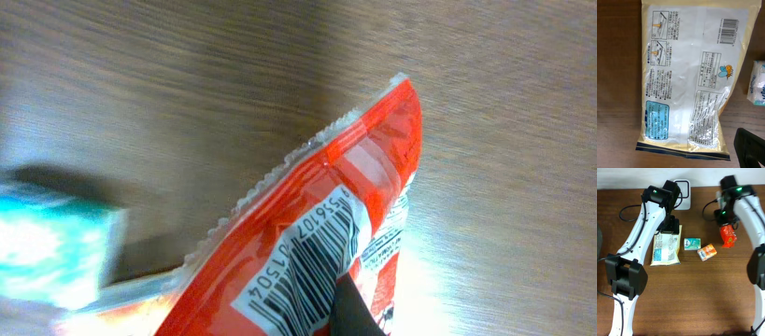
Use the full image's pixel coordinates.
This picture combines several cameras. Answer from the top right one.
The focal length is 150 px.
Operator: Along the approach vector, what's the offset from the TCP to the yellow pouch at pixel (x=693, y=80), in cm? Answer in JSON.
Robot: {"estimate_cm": 9.5}
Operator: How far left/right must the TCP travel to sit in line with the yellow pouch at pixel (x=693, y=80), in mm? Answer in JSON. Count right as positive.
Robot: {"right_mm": 39}
